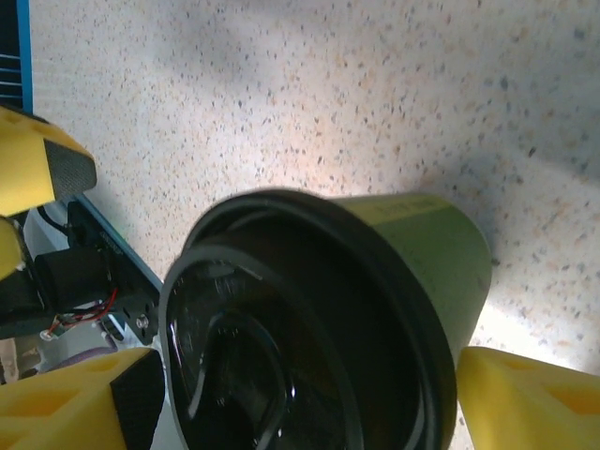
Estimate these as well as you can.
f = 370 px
shallower of the spot at pixel (409, 96) and the spot at pixel (169, 59) = The spot at pixel (409, 96).
shallower of the spot at pixel (35, 132) and the spot at pixel (328, 349) = The spot at pixel (328, 349).
shallower of the spot at pixel (82, 394) and the spot at pixel (510, 260) = The spot at pixel (82, 394).
